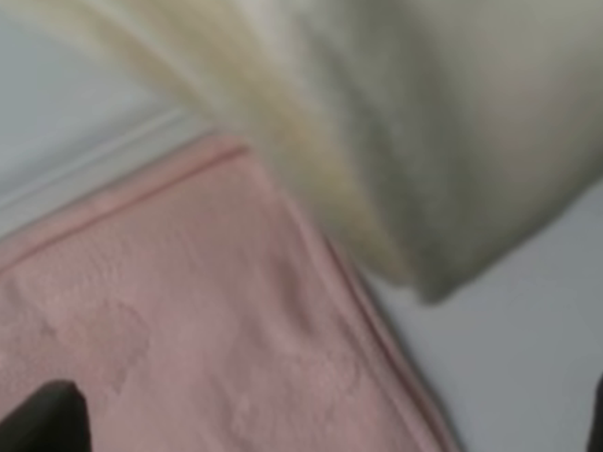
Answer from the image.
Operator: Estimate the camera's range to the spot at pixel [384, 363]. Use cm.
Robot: 24.9 centimeters or so.
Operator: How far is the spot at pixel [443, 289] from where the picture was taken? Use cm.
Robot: That's 24.9 centimeters.
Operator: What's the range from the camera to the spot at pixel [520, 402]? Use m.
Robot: Roughly 0.262 meters from the viewpoint.
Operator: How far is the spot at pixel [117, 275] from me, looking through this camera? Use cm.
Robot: Estimated at 22.7 centimeters.
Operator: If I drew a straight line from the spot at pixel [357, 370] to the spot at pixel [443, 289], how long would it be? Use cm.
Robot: I'd say 3.5 centimeters.
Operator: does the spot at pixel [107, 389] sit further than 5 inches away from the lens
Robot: yes
